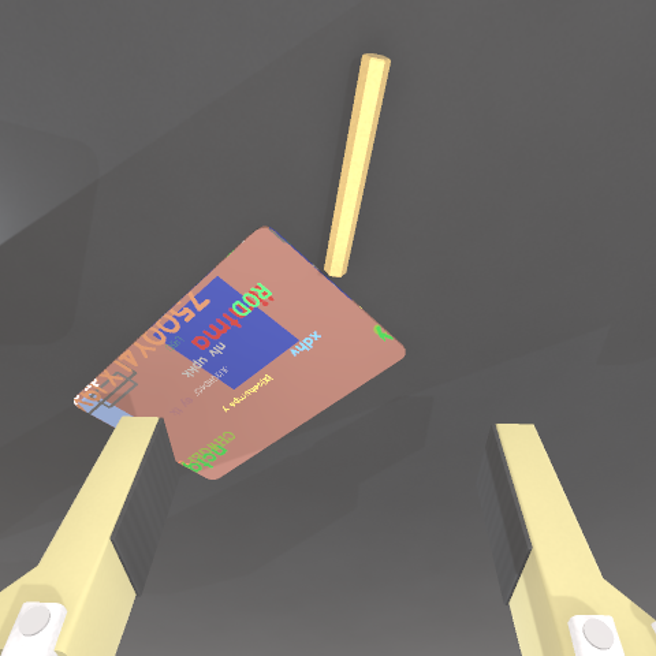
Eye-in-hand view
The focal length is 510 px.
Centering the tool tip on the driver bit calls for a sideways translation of 0.006 m right.
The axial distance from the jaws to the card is 0.023 m.
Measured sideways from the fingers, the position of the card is 0.024 m left.
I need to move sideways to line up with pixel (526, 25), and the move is 0.037 m right.
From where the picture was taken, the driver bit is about 0.103 m away.
